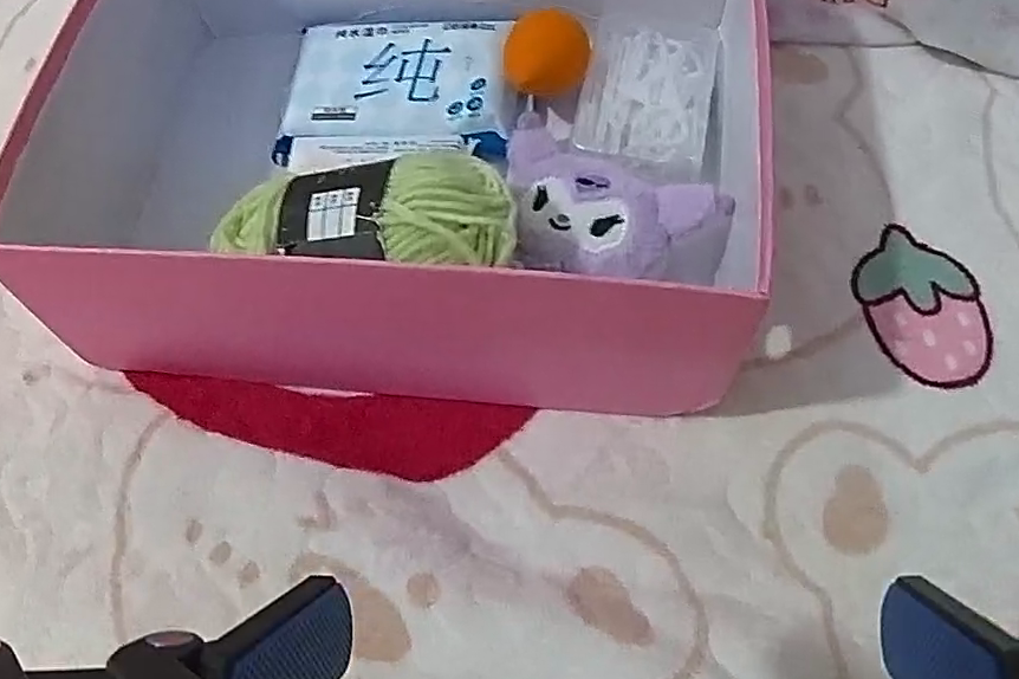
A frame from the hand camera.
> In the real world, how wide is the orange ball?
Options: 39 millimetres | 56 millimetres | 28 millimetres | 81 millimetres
39 millimetres
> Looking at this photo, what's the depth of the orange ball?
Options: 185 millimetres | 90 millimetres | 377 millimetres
377 millimetres
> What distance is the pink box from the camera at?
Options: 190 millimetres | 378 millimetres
378 millimetres
